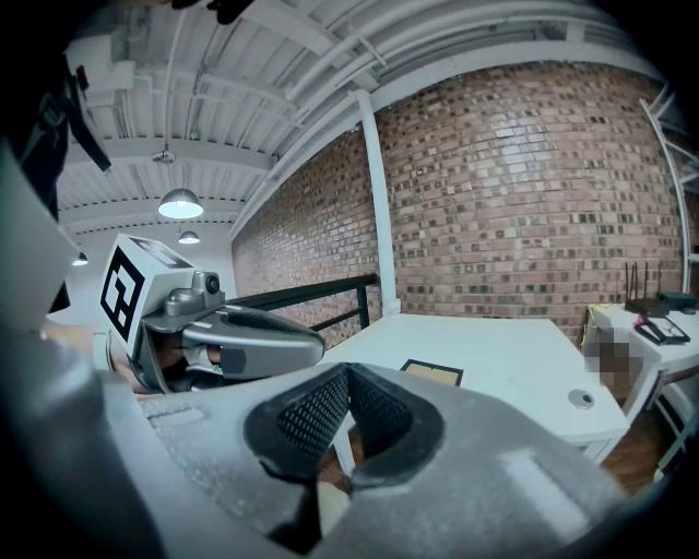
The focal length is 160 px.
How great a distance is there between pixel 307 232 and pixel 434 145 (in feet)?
4.454

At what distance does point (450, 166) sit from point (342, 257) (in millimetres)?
1048

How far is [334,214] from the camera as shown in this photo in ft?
4.605

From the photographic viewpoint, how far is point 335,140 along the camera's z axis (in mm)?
1258

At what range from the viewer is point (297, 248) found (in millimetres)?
1814

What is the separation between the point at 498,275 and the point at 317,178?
1701 millimetres

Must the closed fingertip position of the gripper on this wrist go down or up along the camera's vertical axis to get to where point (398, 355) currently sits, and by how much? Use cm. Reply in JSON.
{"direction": "down", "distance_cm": 18.4}

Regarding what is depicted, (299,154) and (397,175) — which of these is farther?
(299,154)

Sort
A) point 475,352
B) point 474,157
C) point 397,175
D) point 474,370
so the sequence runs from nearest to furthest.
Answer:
point 474,370
point 475,352
point 474,157
point 397,175

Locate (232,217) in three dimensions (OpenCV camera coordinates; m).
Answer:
(-2.931, -1.580, 3.362)

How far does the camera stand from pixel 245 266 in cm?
310.0

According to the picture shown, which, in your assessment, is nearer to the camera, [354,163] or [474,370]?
[474,370]

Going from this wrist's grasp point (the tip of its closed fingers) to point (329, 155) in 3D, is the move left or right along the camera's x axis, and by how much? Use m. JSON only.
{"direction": "left", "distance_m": 0.209}

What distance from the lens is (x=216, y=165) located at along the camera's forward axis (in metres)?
1.422

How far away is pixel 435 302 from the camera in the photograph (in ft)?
3.293

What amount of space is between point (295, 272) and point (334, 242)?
73.2 cm

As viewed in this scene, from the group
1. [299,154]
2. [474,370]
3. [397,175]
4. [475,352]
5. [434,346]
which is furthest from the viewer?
[299,154]

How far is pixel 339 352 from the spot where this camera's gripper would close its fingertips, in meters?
0.496

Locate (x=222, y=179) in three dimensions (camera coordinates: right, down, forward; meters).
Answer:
(-2.032, -1.613, 1.939)

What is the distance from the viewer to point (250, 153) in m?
1.605

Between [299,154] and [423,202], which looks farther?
[299,154]

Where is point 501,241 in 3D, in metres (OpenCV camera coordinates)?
(0.822, -0.223, 0.708)

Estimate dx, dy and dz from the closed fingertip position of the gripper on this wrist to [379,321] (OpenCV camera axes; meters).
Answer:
(0.147, 0.148, 0.715)

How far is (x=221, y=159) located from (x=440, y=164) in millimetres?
2290

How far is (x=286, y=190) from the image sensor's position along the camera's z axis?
1.814 m

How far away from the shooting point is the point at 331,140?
128.1cm

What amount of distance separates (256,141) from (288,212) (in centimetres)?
103.1
